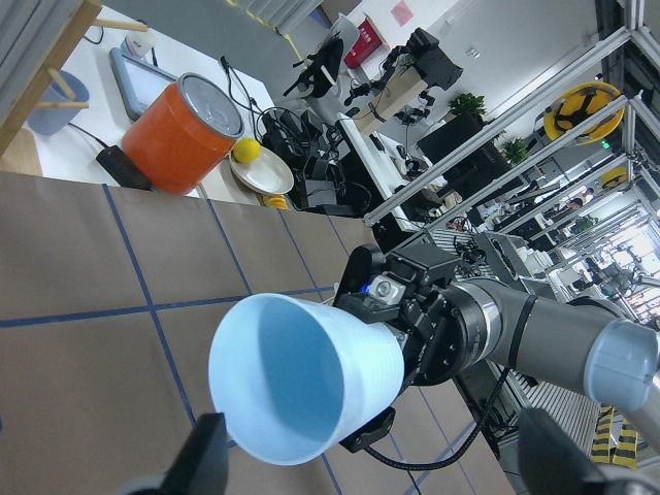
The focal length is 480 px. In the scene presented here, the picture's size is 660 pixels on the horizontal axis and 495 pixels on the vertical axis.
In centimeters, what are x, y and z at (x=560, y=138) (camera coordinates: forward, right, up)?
(184.2, 87.7, 42.7)

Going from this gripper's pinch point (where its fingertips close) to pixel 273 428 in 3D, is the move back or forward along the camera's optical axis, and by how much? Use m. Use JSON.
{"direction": "forward", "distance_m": 0.072}

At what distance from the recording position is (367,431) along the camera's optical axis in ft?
1.017

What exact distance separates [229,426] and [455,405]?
128.1cm

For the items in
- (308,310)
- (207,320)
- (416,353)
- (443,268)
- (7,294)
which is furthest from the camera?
(207,320)

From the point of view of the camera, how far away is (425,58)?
220.4 cm

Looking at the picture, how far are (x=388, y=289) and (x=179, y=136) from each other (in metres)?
0.793

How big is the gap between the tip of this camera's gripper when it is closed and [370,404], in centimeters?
7.2

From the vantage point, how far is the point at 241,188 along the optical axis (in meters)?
1.272

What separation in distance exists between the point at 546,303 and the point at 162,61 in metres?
1.234

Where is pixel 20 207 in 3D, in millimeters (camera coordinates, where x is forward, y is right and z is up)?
(674, -442, 59)

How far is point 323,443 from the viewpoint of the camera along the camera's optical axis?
21.7 centimetres

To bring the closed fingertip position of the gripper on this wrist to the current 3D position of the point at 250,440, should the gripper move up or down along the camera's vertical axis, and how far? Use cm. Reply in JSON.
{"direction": "down", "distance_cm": 3.0}

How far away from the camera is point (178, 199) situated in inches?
37.30

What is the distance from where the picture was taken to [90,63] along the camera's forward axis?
108.1cm

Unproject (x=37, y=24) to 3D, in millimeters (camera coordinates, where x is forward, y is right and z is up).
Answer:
(499, -310, 236)

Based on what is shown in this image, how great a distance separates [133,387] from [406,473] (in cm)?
63.9

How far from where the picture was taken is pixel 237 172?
127.4 centimetres

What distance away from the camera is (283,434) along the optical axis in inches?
9.09

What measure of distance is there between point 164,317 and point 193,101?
43.6cm

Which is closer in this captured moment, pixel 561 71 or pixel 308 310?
pixel 308 310

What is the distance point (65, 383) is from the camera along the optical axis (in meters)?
0.591

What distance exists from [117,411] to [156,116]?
0.586 meters

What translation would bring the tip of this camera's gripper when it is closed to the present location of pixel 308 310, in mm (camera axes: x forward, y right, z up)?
(47, -23, 31)

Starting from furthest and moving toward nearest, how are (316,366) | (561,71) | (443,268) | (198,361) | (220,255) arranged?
1. (561,71)
2. (220,255)
3. (198,361)
4. (443,268)
5. (316,366)

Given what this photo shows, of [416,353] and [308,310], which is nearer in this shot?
[308,310]

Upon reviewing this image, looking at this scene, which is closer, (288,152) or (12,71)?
(12,71)
